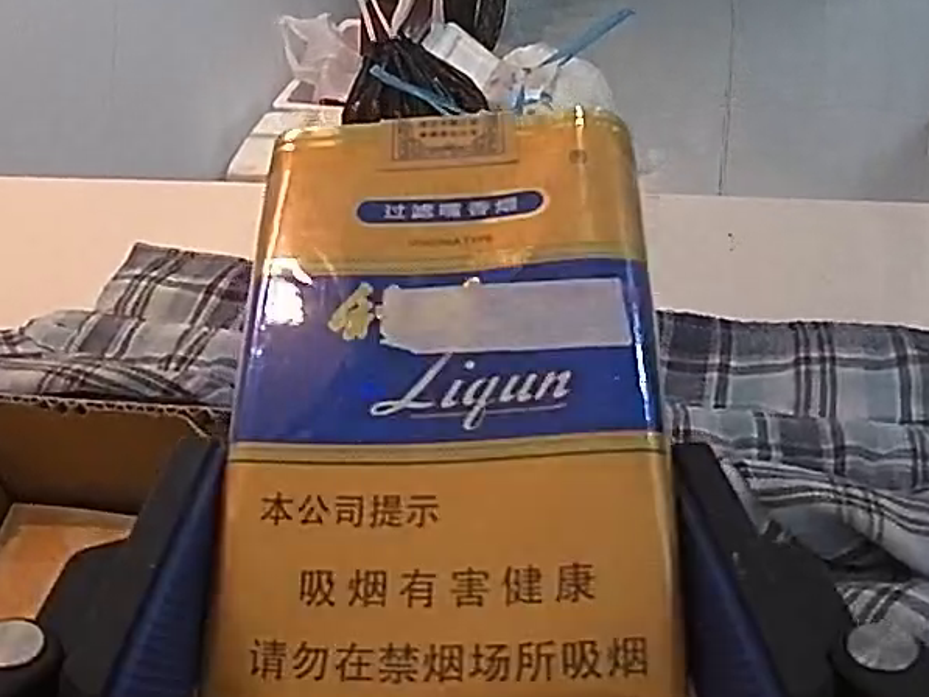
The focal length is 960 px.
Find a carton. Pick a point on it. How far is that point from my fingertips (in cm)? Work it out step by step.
Where the fingertips would meet: pixel (439, 477), depth: about 12.9 cm
Carton: pixel (448, 540), depth: about 10.0 cm
Forward = object depth - fingertip depth = 10.0 - 12.9 = -2.9 cm
Right of the fingertips: about 0.1 cm
Down from the fingertips: about -0.1 cm
Straight-line distance = sqrt(forward^2 + right^2 + down^2) = sqrt((-2.9)^2 + 0.1^2 + (-0.1)^2) = 2.9 cm
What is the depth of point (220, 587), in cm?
9.9
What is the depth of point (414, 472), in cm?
10.6
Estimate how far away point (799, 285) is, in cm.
38.8
